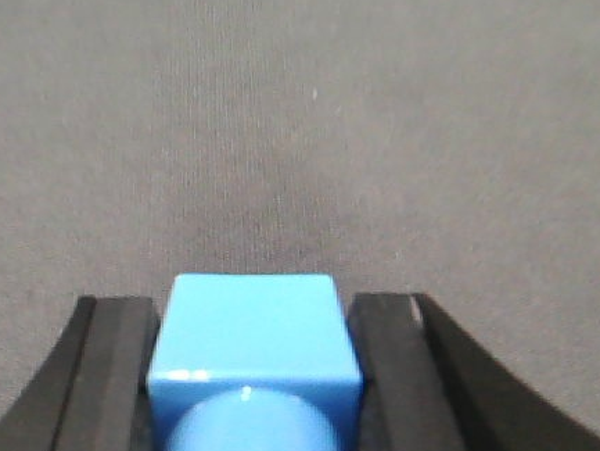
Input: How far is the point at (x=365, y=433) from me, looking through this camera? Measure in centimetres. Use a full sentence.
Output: Relative to the camera, the point at (x=365, y=433) sits at a depth of 9.2 cm.
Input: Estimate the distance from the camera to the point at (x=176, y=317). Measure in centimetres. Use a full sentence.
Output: The camera's distance to the point at (x=176, y=317) comes out to 10.3 cm.
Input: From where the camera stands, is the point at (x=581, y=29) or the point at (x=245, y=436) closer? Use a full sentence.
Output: In the depth comparison of the point at (x=581, y=29) and the point at (x=245, y=436), the closer one is the point at (x=245, y=436).
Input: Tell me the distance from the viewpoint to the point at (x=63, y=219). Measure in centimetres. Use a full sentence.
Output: The point at (x=63, y=219) sits 33.7 cm from the camera.
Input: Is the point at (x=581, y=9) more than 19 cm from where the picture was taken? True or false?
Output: true
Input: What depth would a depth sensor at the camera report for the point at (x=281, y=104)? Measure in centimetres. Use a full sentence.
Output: Looking through the camera, the point at (x=281, y=104) is about 37.5 cm away.
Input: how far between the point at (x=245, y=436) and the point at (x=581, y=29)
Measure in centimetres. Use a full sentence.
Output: The estimated distance from the point at (x=581, y=29) to the point at (x=245, y=436) is 39.2 cm.
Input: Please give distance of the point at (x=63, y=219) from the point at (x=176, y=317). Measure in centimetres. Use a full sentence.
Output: Measured point to point, the point at (x=63, y=219) and the point at (x=176, y=317) are 25.5 cm apart.
